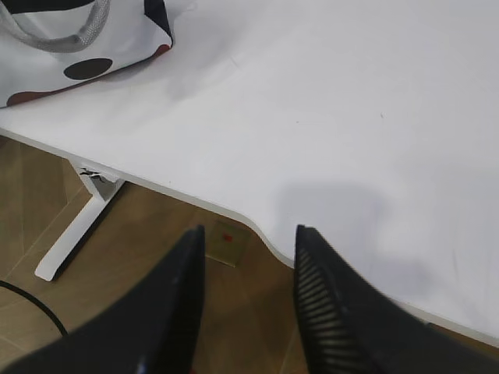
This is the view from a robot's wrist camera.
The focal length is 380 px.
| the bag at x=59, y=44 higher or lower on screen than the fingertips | higher |
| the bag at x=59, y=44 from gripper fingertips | 32.3 centimetres |
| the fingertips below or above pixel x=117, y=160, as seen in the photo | below |
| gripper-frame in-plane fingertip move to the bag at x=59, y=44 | left 16.6 centimetres and up 3.4 centimetres |
